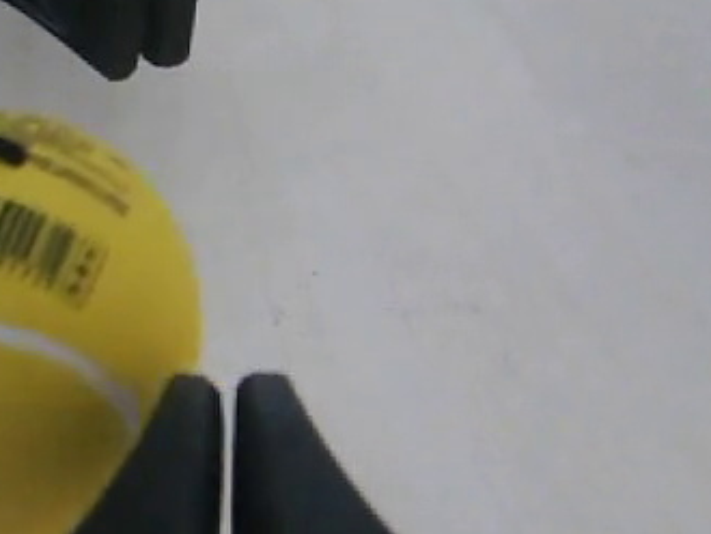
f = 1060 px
A string stretched from pixel (589, 192) to pixel (658, 343) would measure 3.0 inches.
In this image, the depth of pixel (522, 240) is roughly 14.9 inches.
Out of pixel (658, 343) and pixel (589, 192), closest to the camera is pixel (658, 343).
Pixel (347, 483) appears at a camera distance of 3.7 inches.
In camera coordinates, pixel (625, 468) has a depth of 12.2 inches.
Relative to the camera, pixel (345, 330) sits at a depth of 13.7 inches.
Relative to the camera, pixel (481, 67) sits at a depth of 18.3 inches.
From pixel (345, 330) to pixel (481, 67) it is 6.7 inches.
